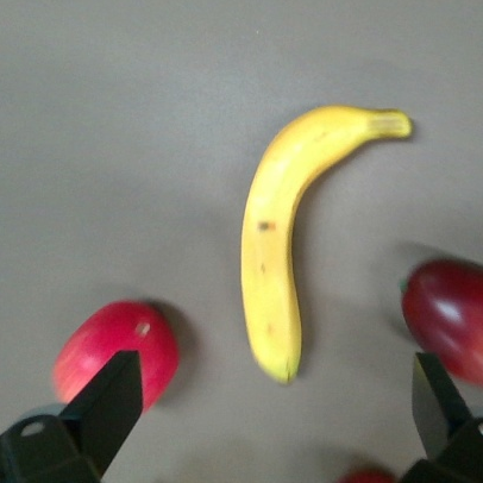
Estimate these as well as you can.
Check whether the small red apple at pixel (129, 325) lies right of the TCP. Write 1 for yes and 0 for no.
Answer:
0
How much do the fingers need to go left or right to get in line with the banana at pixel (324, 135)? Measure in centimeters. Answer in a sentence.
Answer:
Laterally, the banana at pixel (324, 135) lies away from the gripper tips by 2.1cm to the right.
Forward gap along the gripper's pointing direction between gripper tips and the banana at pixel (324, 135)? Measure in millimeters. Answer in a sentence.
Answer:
Counting only the direction the gripper points, the banana at pixel (324, 135) is ahead of the jaw tips by 131mm.
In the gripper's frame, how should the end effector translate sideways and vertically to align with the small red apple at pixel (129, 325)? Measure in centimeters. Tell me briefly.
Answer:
Move the gripper 10.6cm to the left and 3.1cm down.
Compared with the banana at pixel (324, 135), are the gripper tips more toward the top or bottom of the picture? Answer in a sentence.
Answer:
The gripper tips are nearer the bottom of the picture than the banana at pixel (324, 135).
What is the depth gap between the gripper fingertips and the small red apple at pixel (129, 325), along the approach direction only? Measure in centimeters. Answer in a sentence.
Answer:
The approach depth from the fingertips to the small red apple at pixel (129, 325) is about 13.5cm.
